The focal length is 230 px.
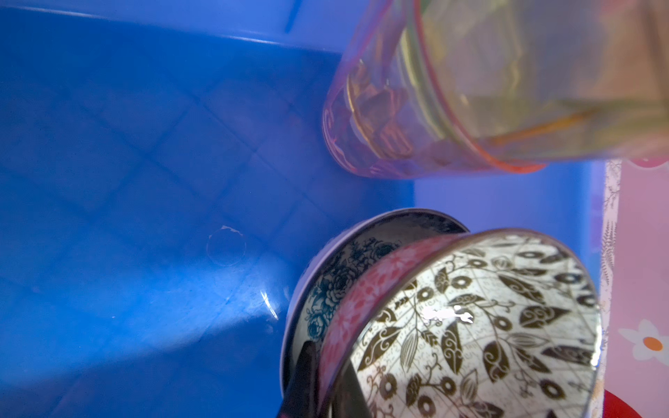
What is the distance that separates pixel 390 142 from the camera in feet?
0.300

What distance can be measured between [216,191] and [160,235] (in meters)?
0.034

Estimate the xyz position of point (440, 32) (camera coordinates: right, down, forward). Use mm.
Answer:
(27, -40, 54)

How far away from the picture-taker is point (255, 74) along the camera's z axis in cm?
12.9

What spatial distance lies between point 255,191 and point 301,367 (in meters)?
0.089

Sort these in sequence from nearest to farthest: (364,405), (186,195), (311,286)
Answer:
(364,405)
(311,286)
(186,195)

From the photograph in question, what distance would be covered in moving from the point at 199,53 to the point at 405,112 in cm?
11.0

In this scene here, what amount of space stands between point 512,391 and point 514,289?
51 millimetres

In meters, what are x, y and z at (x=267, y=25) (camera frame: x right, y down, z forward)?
(-0.029, -0.092, 0.119)

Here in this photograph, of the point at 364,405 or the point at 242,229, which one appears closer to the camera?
the point at 364,405

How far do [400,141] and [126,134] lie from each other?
0.124 meters

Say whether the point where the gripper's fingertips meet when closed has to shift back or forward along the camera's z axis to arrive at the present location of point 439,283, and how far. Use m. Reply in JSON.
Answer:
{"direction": "forward", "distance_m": 0.025}

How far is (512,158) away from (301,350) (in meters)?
0.087

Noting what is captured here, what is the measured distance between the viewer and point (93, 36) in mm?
103

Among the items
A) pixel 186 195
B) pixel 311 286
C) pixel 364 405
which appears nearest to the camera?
pixel 364 405

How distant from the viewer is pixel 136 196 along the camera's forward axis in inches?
4.45

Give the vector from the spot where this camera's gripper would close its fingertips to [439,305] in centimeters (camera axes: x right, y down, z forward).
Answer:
(6.1, -0.8, 3.0)

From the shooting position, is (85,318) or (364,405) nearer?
(364,405)

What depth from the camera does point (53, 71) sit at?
0.324ft

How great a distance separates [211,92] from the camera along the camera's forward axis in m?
0.122

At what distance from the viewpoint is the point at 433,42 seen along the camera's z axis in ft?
0.184

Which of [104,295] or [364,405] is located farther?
[104,295]

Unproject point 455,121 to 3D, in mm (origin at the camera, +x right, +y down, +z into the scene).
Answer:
(35, -25, 63)

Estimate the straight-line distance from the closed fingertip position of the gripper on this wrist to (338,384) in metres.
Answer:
0.033

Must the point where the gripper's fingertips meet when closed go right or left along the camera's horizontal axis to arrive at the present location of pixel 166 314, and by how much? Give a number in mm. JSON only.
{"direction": "left", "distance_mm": 81}

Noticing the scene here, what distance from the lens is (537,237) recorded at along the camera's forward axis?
0.278ft

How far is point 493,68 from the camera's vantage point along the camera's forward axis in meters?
0.049
